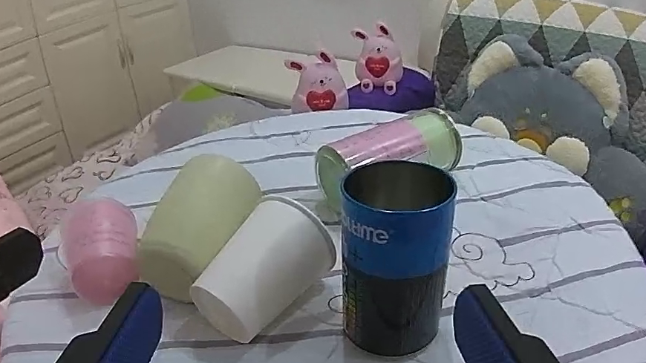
Query: If the image were flipped horizontally, which would be further left, the white cup at column 261, row 269 or the blue cup at column 398, row 257?
Result: The blue cup.
Query: In the camera image, the blue cup at column 398, row 257 is present on which side of the white cup at column 261, row 269: right or left?
Result: Right.
